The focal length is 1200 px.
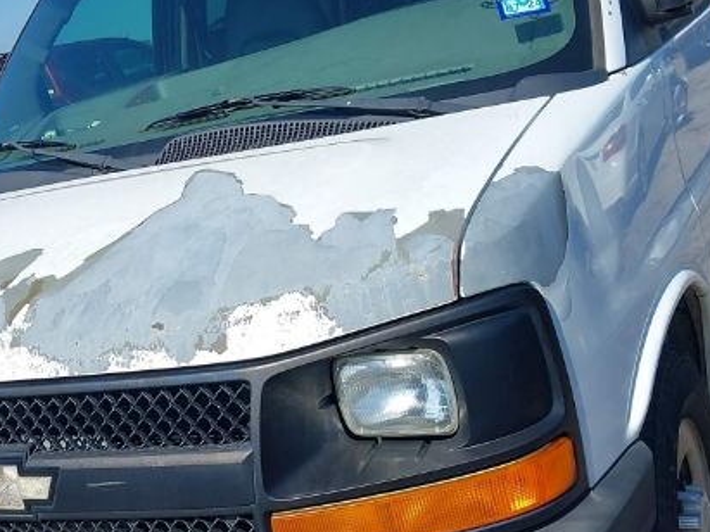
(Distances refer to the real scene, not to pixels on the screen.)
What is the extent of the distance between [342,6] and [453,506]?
62.6 inches

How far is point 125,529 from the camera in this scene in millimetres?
2175

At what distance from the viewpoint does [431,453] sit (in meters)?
2.06

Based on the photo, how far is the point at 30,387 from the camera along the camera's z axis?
219cm

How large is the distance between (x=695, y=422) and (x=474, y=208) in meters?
0.91

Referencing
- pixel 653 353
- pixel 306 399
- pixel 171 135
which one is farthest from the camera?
pixel 171 135

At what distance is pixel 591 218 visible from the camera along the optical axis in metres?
2.37

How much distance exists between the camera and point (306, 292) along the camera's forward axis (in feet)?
6.80

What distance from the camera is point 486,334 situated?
2.03m

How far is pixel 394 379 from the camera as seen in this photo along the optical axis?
80.9 inches

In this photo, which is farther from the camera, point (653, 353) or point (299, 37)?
point (299, 37)

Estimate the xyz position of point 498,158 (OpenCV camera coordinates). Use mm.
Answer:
(271, -207, 2332)

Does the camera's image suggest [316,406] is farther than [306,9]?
No

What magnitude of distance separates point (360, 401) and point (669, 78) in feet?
4.76

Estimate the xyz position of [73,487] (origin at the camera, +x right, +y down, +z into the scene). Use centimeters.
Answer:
(-51, 41, 216)

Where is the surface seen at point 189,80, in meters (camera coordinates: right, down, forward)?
(-0.46, -0.52, 3.31)

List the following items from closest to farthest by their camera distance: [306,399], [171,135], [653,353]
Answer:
1. [306,399]
2. [653,353]
3. [171,135]

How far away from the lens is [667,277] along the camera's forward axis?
108 inches

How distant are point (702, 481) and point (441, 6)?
4.22 ft

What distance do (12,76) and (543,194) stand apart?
221 cm

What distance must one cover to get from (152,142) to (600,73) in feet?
3.66

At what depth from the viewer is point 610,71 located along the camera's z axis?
2.75 metres
